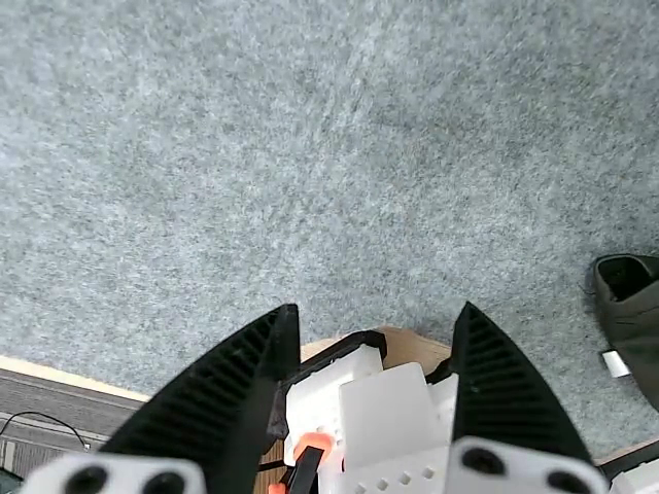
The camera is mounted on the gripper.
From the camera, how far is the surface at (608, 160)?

20.0 centimetres

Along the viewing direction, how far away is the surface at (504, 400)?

9.0 centimetres

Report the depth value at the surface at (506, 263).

22.4 centimetres

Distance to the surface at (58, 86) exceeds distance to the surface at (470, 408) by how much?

8.7 centimetres

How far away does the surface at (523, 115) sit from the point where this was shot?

18.8 centimetres

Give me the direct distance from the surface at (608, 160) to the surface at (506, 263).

6.1 centimetres

